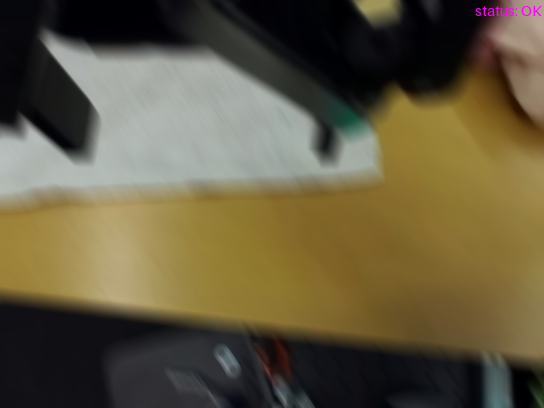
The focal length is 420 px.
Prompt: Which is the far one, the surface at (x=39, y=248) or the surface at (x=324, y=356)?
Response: The surface at (x=324, y=356).

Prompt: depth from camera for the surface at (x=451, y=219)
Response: 39.9 cm.

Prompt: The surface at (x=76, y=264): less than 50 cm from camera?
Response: Yes.

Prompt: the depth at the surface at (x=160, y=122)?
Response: 41.4 cm.

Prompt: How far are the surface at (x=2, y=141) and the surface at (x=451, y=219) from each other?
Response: 43.7 cm.

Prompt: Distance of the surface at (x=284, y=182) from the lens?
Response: 40.1 cm.

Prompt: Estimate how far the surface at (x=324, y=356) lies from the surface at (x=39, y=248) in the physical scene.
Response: 34.5 cm.

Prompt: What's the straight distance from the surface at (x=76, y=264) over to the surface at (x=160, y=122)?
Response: 15.4 cm.

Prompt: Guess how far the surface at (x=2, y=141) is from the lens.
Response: 40.2 cm.

